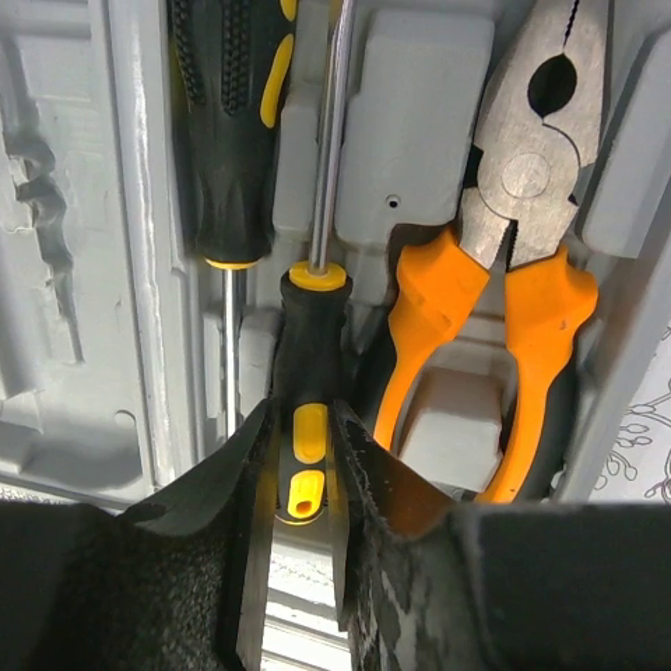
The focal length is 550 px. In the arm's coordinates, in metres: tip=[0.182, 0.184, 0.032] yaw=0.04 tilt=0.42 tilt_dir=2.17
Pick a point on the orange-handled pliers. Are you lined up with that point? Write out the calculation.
Orange-handled pliers: at (541, 108)
Spot straight below the gripper: (302, 410)
Gap right in the image: about 0.047 m
Gap up in the image: about 0.076 m
Image right, in the arm's axes = (cos(yaw), sin(yaw)) = (cos(0.04), sin(0.04)) = (0.999, 0.040)
Image up, in the arm's axes = (-sin(yaw), cos(yaw)) = (-0.040, 0.999)
Move = gap right * image right + gap up * image up = 0.047 * (0.999, 0.040) + 0.076 * (-0.040, 0.999) = (0.044, 0.078) m
New position = tip + move = (0.182, 0.184) + (0.044, 0.078) = (0.226, 0.262) m
Length of the move = sqrt(0.044^2 + 0.078^2) = 0.090 m
Lined up (within 0.02 m)? 0.090 >= 0.02, so no
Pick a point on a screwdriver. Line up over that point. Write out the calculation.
Screwdriver: at (234, 42)
Spot straight below the gripper: (302, 410)
Gap right in the image: about -0.014 m
Gap up in the image: about 0.088 m
Image right, in the arm's axes = (cos(yaw), sin(yaw)) = (cos(0.04), sin(0.04)) = (0.999, 0.040)
Image up, in the arm's axes = (-sin(yaw), cos(yaw)) = (-0.040, 0.999)
Move = gap right * image right + gap up * image up = -0.014 * (0.999, 0.040) + 0.088 * (-0.040, 0.999) = (-0.018, 0.087) m
New position = tip + move = (0.182, 0.184) + (-0.018, 0.087) = (0.164, 0.271) m
Length of the move = sqrt((-0.018)^2 + 0.087^2) = 0.089 m
Lined up already (within 0.02 m)? 0.089 >= 0.02, so no
